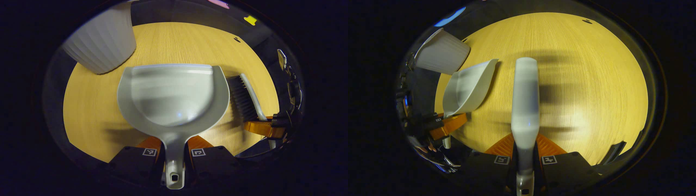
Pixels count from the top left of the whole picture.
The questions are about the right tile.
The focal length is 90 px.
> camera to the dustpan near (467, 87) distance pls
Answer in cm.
21.2
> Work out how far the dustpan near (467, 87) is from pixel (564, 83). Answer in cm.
24.3
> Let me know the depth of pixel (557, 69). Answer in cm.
14.8
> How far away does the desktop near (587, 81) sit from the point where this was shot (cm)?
12.6
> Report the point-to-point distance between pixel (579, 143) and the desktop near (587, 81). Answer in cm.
13.3
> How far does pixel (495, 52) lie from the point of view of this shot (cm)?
20.6
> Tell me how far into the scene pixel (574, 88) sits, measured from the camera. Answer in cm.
13.5
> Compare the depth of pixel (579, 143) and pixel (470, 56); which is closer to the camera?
pixel (579, 143)
